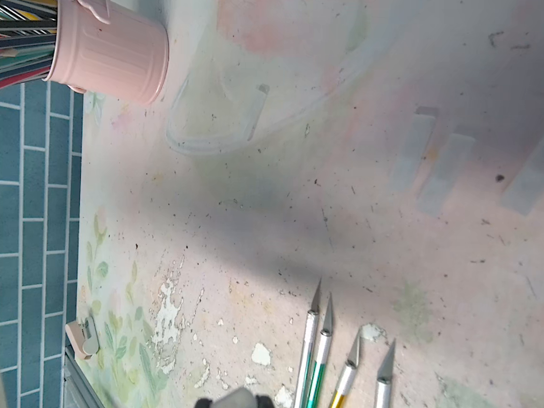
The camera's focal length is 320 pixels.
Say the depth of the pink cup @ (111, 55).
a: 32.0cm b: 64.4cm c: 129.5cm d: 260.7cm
a
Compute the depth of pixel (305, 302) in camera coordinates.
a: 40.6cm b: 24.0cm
b
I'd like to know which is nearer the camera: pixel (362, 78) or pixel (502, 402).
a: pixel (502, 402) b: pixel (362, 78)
a
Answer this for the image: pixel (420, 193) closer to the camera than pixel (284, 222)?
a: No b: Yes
b
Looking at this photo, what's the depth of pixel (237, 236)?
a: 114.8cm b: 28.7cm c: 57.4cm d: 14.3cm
b
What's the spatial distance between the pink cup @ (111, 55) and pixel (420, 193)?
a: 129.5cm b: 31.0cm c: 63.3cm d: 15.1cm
b
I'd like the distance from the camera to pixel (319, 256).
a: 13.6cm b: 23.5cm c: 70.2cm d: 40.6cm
b
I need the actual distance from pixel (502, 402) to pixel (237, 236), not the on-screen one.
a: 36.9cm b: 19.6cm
b
